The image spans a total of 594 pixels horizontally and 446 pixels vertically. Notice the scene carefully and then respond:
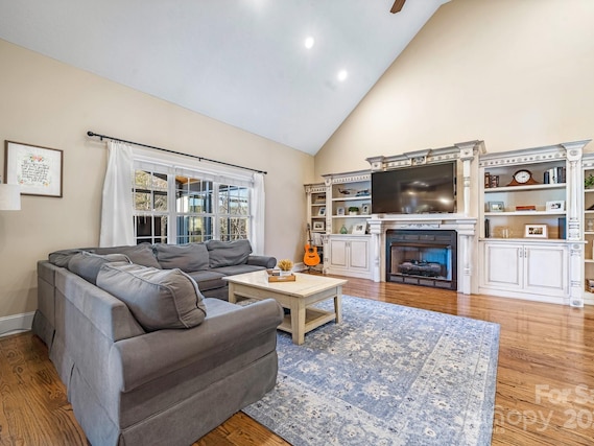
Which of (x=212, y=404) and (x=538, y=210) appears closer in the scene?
(x=212, y=404)

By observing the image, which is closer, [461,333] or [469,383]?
[469,383]

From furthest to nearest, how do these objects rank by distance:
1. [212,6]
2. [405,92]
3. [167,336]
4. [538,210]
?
[405,92] → [538,210] → [212,6] → [167,336]

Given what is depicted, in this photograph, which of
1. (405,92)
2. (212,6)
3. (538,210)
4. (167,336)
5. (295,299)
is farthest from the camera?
(405,92)

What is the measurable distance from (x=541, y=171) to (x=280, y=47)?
432cm

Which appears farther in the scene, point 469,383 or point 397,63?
point 397,63

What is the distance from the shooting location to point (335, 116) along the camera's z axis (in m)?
5.89

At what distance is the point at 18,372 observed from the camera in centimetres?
213

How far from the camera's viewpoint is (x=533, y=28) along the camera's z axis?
4.11 m

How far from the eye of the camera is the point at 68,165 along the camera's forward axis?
3.20 meters

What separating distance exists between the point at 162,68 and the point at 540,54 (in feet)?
18.0

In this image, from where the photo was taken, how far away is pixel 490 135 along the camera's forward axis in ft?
14.5

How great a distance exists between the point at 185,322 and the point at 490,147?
510 cm

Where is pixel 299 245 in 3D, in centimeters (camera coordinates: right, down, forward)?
(6, 52, 629)

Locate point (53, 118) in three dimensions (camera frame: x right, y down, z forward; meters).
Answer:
(-2.61, -1.12, 3.11)

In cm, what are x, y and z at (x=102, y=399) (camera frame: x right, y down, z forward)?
(-86, 79, 128)

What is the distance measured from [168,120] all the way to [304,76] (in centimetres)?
228

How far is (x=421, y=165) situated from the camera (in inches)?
185

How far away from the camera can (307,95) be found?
5047 millimetres

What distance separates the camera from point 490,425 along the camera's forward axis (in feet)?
4.74

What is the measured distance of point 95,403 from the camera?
1.35 m

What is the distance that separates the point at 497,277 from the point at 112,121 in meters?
5.71

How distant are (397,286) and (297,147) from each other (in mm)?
3554
